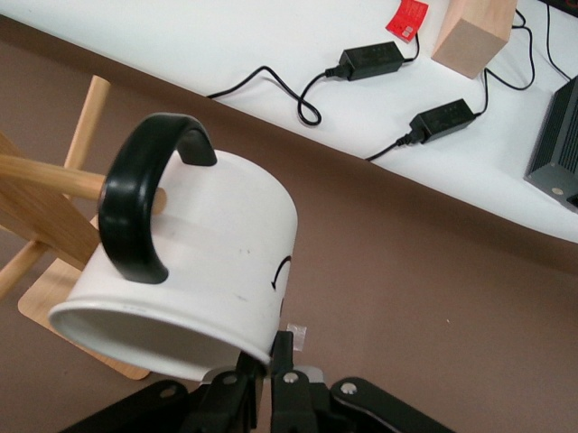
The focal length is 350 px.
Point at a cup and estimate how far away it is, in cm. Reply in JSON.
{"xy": [217, 252], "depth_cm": 14.0}
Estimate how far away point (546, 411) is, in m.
0.467
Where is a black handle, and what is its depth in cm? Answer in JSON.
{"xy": [135, 207], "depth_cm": 9.9}
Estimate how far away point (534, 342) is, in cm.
49.9
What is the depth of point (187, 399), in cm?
11.1
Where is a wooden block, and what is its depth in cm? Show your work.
Pixel: (470, 36)
Endpoints: (443, 22), (506, 44)
Size in pixels = √((506 − 443)² + (44 − 22)²) = 67 px
True size ≈ 12.7 cm
Depth = focal length × true size ÷ size in pixels = 350 × 12.7 ÷ 67 = 66.3 cm
